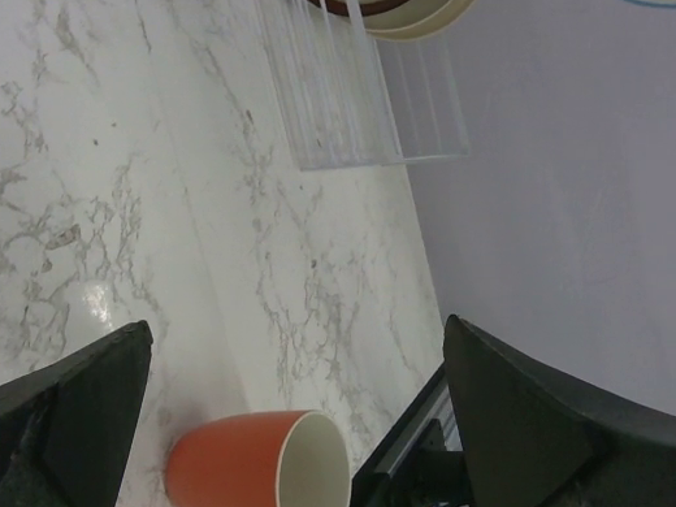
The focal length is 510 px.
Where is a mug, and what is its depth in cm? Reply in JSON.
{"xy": [261, 479], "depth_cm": 28.1}
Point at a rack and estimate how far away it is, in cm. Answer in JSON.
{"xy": [334, 85], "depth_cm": 65.6}
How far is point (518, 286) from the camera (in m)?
0.84
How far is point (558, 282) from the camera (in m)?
0.81
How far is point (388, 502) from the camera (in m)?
0.58
